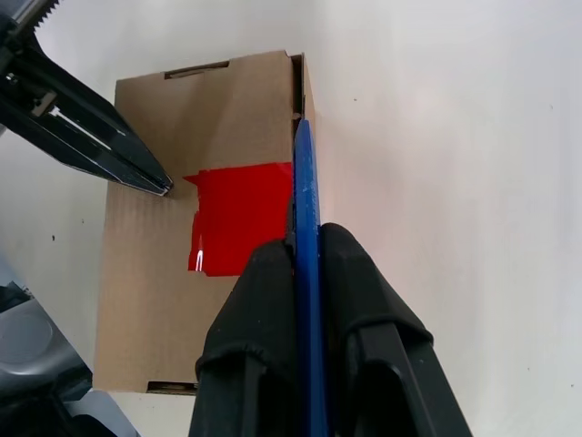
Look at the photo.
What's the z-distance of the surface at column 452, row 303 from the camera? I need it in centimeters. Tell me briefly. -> The surface at column 452, row 303 lies at roughly 18.7 centimeters from the camera.
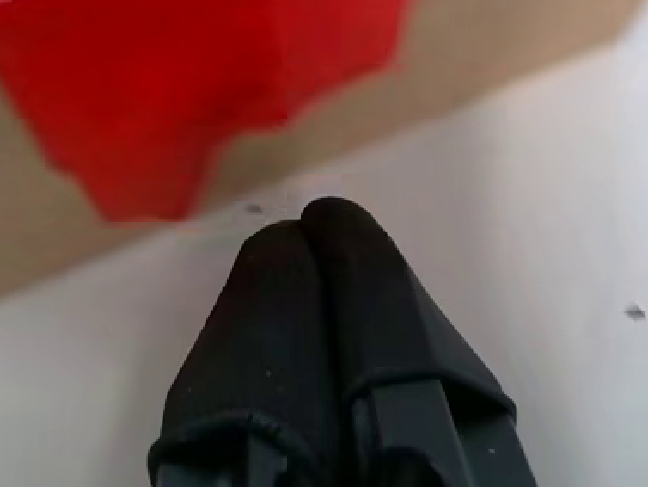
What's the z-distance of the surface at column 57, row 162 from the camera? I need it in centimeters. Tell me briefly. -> The surface at column 57, row 162 lies at roughly 7.1 centimeters from the camera.
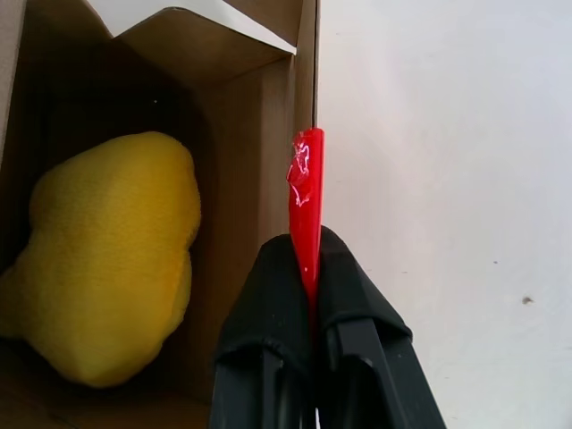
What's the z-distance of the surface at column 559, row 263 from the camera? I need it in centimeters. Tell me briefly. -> The surface at column 559, row 263 lies at roughly 19.1 centimeters from the camera.
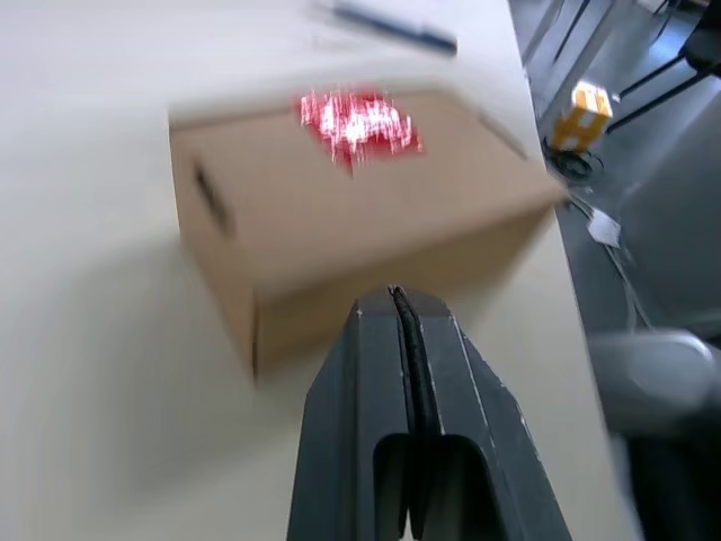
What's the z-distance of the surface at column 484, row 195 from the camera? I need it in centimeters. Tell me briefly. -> The surface at column 484, row 195 lies at roughly 17.7 centimeters from the camera.
